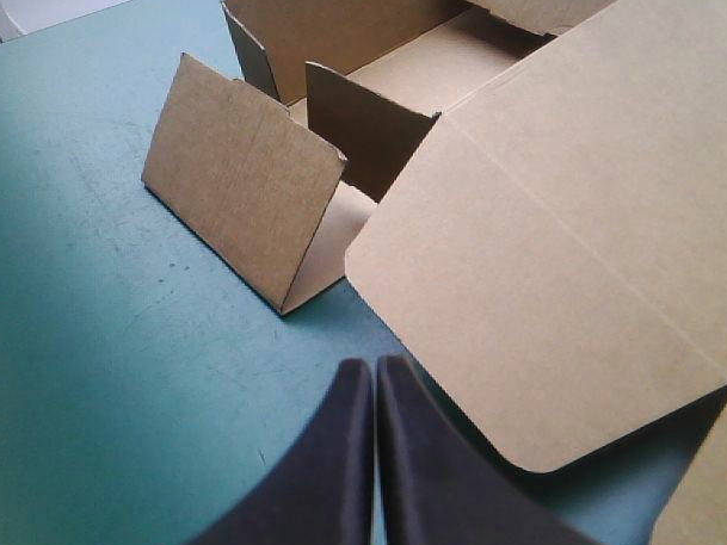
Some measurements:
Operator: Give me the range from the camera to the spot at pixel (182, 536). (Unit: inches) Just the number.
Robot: 10.7
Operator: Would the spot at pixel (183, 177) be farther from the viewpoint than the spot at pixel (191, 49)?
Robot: No
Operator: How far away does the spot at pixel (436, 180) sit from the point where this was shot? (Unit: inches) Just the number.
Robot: 10.4
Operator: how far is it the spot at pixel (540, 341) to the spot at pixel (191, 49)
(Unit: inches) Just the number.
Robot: 19.3
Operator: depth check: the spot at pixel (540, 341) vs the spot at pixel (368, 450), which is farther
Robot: spot at pixel (540, 341)
